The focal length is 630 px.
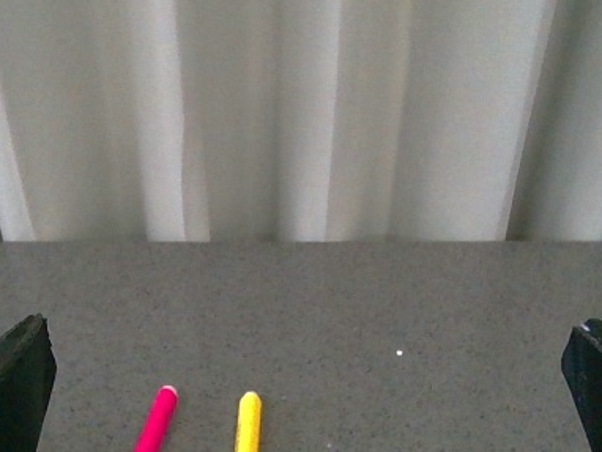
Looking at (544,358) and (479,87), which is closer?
(544,358)

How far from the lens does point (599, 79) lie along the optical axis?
59.0cm

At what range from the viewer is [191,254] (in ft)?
2.062

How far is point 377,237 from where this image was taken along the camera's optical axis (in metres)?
0.698

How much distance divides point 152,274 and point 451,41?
0.351 metres

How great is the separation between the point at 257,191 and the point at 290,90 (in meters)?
0.124

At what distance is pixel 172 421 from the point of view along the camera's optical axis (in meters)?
0.446

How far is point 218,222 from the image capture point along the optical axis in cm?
66.0

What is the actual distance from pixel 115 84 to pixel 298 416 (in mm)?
348

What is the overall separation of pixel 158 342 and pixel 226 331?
0.057 m

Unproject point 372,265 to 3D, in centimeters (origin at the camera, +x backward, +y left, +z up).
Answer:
(-62.5, -6.9, -3.8)

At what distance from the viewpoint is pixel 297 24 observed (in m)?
0.549

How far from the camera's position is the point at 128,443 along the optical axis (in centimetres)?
42.7

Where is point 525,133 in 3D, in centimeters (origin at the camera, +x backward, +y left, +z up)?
(-60.0, -20.8, 8.7)

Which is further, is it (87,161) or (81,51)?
(87,161)

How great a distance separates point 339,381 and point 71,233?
1.126 feet

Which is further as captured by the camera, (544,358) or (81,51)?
(81,51)

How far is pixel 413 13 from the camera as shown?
56.1cm

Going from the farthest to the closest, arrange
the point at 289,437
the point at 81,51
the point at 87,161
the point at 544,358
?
the point at 87,161
the point at 81,51
the point at 544,358
the point at 289,437

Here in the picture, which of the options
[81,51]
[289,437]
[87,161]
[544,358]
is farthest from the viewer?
[87,161]

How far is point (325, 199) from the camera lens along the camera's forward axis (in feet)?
2.054

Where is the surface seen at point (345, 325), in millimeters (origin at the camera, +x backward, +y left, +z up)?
(-544, -37, -84)

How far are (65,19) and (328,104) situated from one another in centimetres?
25.1
